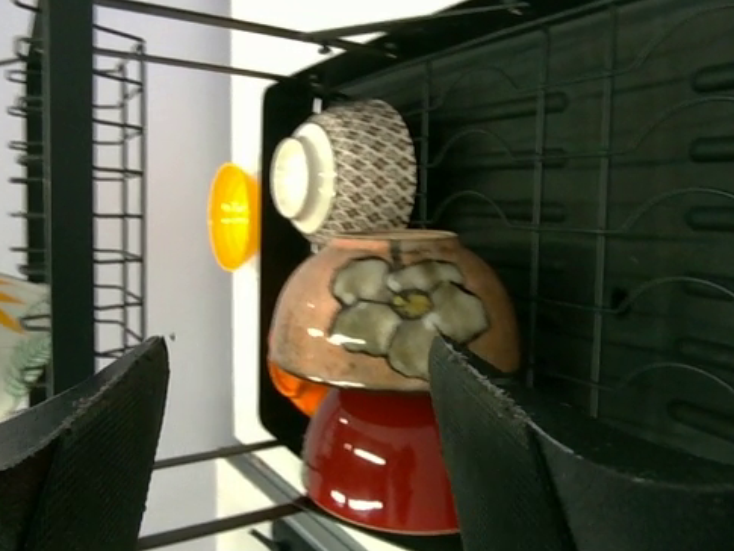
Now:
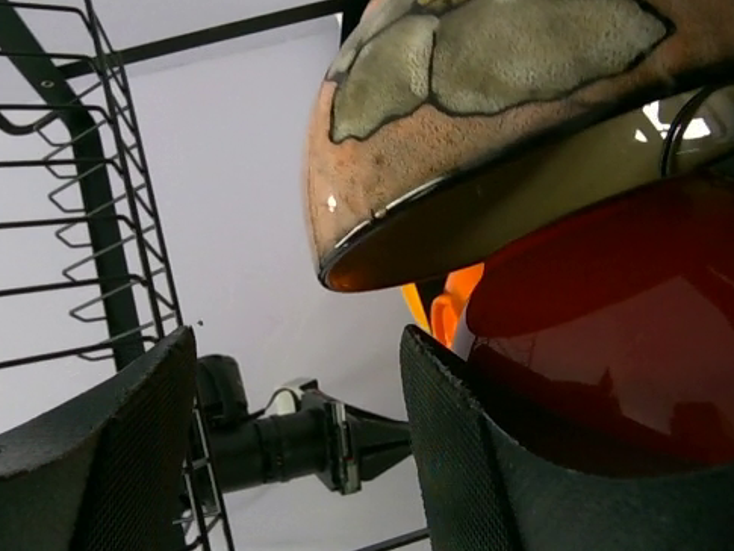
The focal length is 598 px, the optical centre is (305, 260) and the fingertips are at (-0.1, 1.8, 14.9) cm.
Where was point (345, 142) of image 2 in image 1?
[339, 345]
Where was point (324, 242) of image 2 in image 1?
[302, 369]
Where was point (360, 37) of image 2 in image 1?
[358, 288]
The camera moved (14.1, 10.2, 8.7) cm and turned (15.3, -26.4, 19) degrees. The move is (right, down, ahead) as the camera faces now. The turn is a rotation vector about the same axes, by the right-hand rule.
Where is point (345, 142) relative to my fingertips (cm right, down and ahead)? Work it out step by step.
Match in image 1: (339, 345)
Lens distortion: small
Without the rotation = (339, 345) rotated by (-15.3, 26.4, -19) degrees = (725, 474)
Shift in x = 725 − 345 = 380 px
Pixels from centre = 725 − 305 = 420 px
Depth = (focal length × move right − pixels from centre × move ahead) / shift = (598 × 14.1 − 420 × 8.7) / 380 = (8431.8 − 3654) / 380 = 4777.8 / 380 = 12.6 cm
Right of the camera = (x − centre x) × depth / focal length = (345 − 305) × 12.6 / 598 = 0.8 cm
Down from the camera = (y − centre y) × depth / focal length = (142 − 260) × 12.6 / 598 = -2.5 cm
From the fingertips = (right, down, depth) − fingertips = (0.8, -2.5, 12.6) − (-0.1, 1.8, 14.9) = (0.9, -4.3, -2.3) cm
Would closing now pinch that exact spot? no
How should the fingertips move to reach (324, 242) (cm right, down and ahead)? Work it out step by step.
Match in image 1: (302, 369)
Lens distortion: small
Without the rotation = (302, 369) rotated by (-15.3, 26.4, -19) degrees = (688, 515)
Shift in x = 688 − 324 = 364 px
Pixels from centre = 688 − 305 = 383 px
Depth = (focal length × move right − pixels from centre × move ahead) / shift = (598 × 14.1 − 383 × 8.7) / 364 = (8431.8 − 3332.1) / 364 = 5099.7 / 364 = 14.0 cm
Right of the camera = (x − centre x) × depth / focal length = (324 − 305) × 14.0 / 598 = 0.4 cm
Down from the camera = (y − centre y) × depth / focal length = (242 − 260) × 14.0 / 598 = -0.4 cm
From the fingertips = (right, down, depth) − fingertips = (0.4, -0.4, 14.0) − (-0.1, 1.8, 14.9) = (0.5, -2.2, -0.9) cm
Would closing now pinch that exact spot? no
